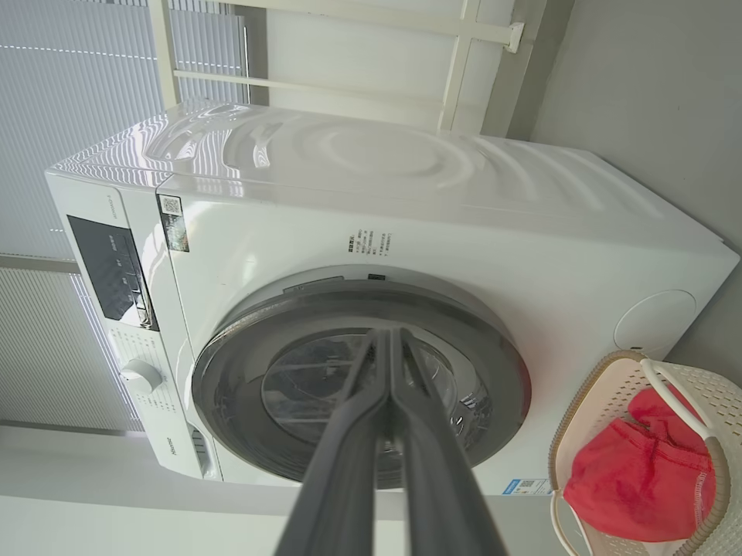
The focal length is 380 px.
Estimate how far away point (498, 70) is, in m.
1.171
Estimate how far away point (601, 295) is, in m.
0.463
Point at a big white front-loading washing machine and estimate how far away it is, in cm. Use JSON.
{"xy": [280, 230], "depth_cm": 41.9}
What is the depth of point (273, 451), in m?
0.590
